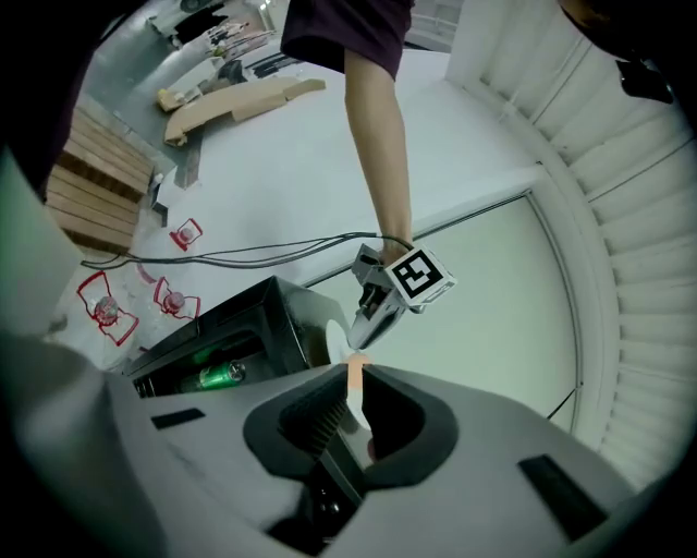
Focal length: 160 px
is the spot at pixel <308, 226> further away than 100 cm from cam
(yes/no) no
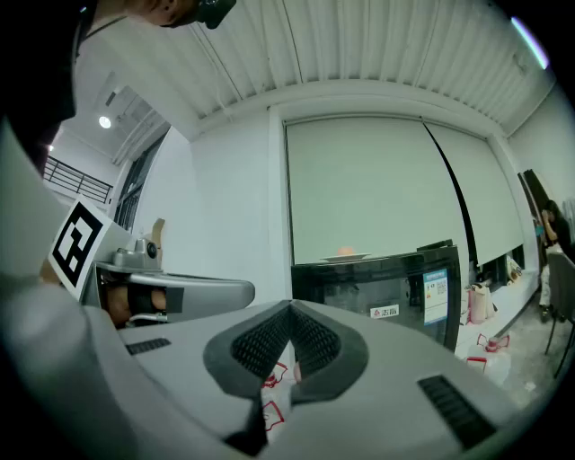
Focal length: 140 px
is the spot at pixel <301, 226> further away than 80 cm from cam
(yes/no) yes
